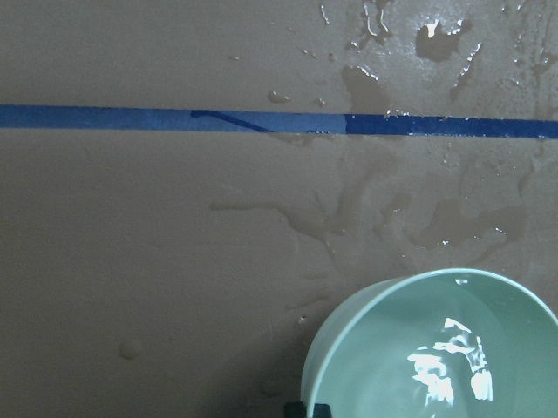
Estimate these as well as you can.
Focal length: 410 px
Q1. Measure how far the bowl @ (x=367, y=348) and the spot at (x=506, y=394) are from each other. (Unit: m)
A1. 0.074

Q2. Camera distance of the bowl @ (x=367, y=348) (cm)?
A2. 19.7

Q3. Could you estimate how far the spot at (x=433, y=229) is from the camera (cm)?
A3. 21.0

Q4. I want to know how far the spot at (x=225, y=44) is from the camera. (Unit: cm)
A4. 18.6

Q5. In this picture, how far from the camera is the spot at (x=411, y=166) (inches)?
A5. 8.1

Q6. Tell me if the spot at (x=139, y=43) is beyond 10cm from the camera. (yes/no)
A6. Yes

